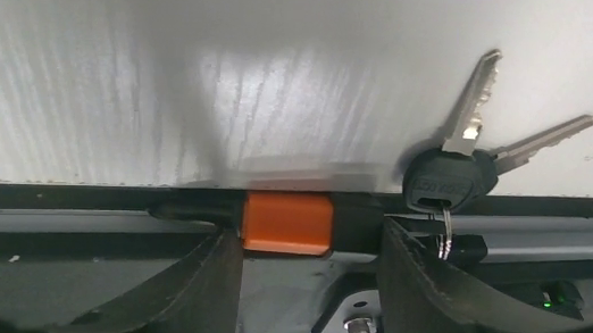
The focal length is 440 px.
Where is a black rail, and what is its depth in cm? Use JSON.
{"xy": [584, 235], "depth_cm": 21.5}
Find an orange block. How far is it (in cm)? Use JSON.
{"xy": [285, 222], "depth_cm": 13.3}
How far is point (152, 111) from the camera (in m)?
0.10
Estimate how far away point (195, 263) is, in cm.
10.2
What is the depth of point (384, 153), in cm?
13.0
